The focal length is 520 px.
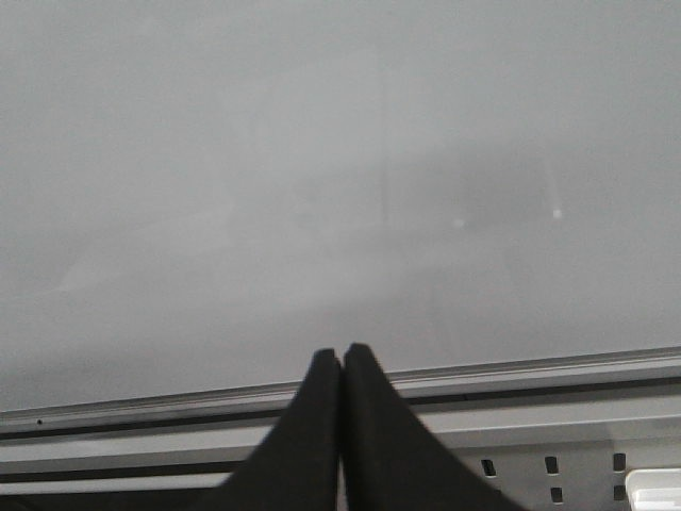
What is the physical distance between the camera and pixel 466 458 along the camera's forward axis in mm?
357

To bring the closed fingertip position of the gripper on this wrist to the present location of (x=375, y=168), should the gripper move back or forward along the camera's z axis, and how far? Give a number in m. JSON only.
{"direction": "forward", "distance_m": 0.098}

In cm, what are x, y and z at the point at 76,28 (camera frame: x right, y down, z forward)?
(-9.9, -7.9, 19.4)

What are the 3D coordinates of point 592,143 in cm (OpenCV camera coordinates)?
(9.4, -3.9, 20.1)

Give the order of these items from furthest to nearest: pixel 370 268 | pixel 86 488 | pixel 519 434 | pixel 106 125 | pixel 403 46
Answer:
pixel 86 488
pixel 519 434
pixel 370 268
pixel 106 125
pixel 403 46

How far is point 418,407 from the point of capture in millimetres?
322

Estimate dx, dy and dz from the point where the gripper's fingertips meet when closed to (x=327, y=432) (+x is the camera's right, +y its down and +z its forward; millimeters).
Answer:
(-3, -3, -38)

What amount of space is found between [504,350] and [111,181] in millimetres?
211

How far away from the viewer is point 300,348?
295 mm

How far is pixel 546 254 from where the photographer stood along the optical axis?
0.765 feet

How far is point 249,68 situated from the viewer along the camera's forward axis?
19.6 centimetres

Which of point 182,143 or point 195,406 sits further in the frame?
point 195,406

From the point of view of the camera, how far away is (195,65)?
19.8cm

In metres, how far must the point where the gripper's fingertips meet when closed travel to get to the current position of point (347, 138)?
0.117

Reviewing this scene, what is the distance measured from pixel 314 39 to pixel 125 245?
143 millimetres

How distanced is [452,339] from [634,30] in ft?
0.533

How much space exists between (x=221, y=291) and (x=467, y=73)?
0.161m

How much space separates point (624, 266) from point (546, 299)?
0.119 feet

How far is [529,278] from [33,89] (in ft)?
0.743

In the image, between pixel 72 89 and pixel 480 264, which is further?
pixel 480 264

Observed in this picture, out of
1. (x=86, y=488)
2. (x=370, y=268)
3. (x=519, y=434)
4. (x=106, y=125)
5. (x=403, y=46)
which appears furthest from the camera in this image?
(x=86, y=488)

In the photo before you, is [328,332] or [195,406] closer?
[328,332]

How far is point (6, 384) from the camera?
351 mm

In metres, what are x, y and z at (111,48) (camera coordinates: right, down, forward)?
(-0.087, -0.073, 0.197)

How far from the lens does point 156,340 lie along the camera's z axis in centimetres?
30.4

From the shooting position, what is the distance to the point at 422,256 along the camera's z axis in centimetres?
24.1

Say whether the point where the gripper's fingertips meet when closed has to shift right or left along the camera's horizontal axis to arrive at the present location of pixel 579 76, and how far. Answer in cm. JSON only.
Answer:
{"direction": "right", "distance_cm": 8.2}
